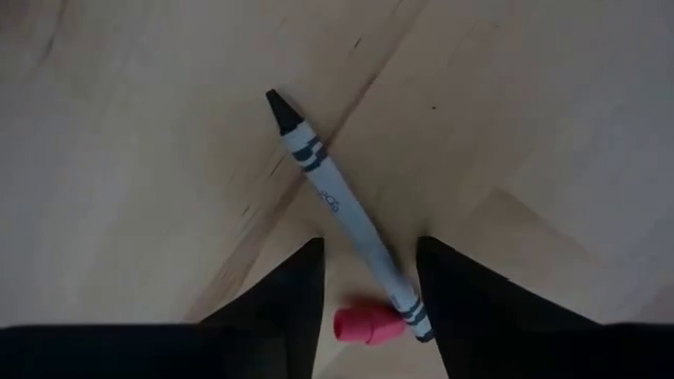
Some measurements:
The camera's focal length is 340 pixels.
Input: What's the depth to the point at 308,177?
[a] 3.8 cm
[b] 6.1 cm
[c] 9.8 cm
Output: [c] 9.8 cm
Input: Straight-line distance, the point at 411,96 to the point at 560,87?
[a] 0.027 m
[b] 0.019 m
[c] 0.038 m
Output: [c] 0.038 m
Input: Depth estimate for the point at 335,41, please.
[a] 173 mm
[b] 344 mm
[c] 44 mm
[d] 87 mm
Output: [d] 87 mm
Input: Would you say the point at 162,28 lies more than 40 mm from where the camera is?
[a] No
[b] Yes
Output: [b] Yes
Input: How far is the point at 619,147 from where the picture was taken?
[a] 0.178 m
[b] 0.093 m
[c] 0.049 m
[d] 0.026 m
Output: [b] 0.093 m
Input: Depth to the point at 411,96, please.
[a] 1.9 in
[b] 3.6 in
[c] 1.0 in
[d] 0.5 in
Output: [b] 3.6 in
